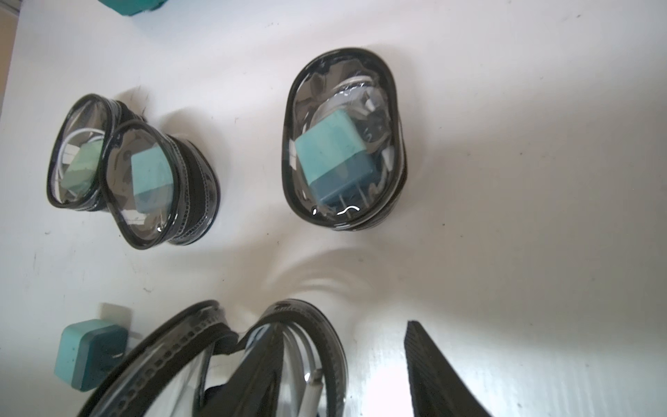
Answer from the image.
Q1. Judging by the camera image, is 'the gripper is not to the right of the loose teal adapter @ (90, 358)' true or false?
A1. False.

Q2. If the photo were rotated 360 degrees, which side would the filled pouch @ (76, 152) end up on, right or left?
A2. Left.

